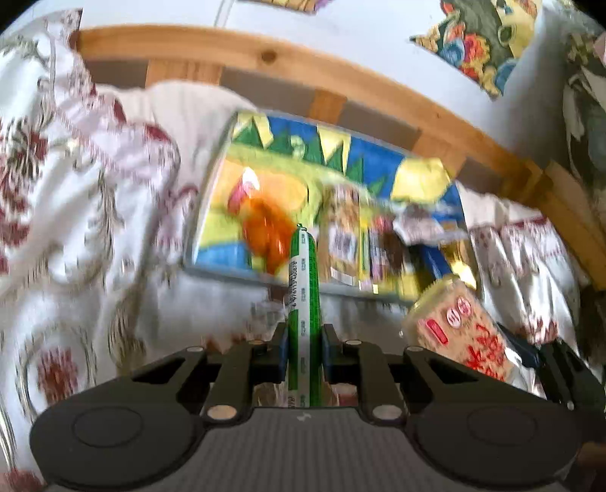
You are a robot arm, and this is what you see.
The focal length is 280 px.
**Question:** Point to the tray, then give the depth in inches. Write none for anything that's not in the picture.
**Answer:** (212,212), 11.7 inches

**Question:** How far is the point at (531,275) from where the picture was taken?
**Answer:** about 12.5 inches

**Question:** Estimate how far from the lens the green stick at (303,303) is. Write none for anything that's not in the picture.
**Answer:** about 5.8 inches

